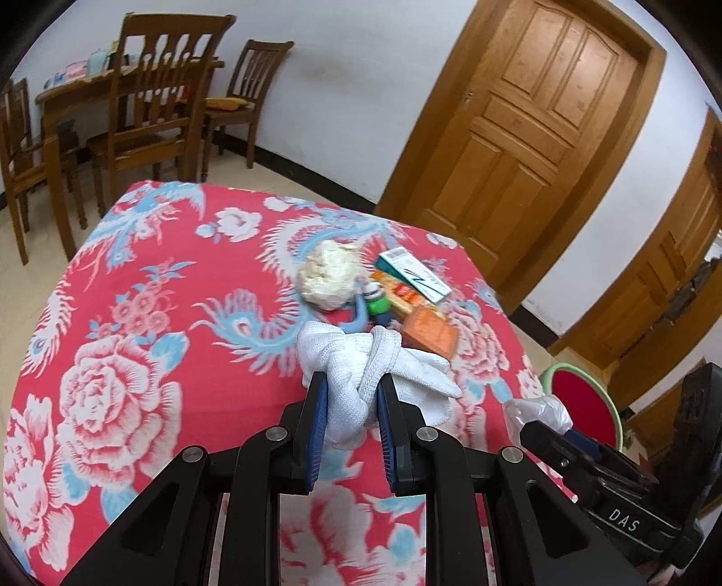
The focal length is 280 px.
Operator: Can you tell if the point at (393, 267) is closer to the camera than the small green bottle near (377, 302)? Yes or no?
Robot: No
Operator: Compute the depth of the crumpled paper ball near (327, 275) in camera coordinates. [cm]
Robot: 23.9 centimetres
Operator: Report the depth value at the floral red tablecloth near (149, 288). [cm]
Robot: 20.1 centimetres
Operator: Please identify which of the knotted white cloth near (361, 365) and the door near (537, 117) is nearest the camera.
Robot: The knotted white cloth
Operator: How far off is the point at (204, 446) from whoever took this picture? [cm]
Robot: 14.5 centimetres
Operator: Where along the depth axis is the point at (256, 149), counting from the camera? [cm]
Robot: 163.7 centimetres
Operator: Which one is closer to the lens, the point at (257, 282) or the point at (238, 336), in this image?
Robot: The point at (238, 336)
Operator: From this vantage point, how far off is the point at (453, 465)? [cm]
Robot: 6.2 centimetres
